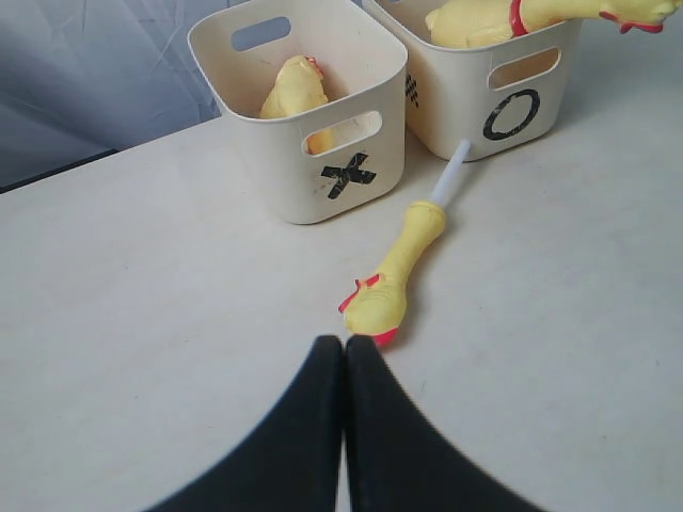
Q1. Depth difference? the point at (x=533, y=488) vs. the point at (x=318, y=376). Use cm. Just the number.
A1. 26.4

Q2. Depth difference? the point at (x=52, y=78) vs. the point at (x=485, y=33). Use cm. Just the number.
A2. 26.3

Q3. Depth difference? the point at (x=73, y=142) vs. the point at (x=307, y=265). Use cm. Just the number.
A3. 43.4

